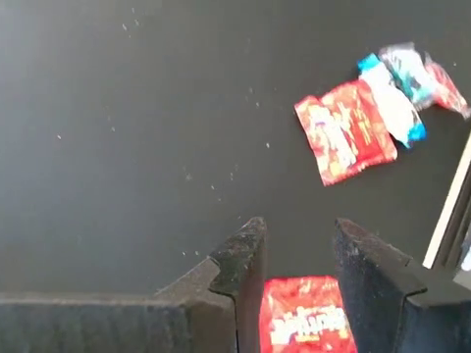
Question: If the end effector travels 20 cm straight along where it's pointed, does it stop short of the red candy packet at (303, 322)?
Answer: No

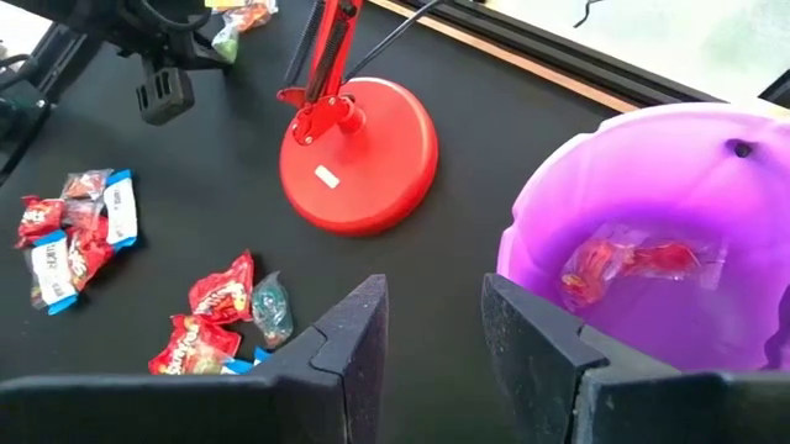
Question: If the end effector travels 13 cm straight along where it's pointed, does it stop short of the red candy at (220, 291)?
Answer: Yes

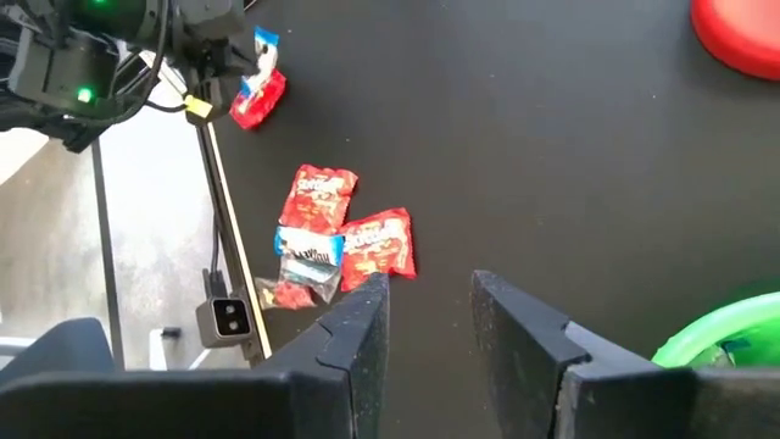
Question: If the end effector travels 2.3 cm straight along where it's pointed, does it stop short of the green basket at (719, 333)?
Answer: Yes

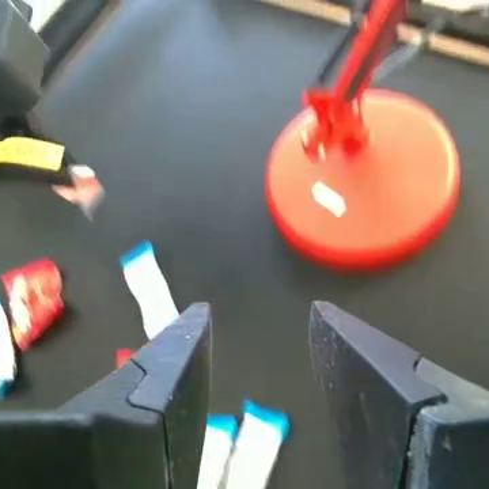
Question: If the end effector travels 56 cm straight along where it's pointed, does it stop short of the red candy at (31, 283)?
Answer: No

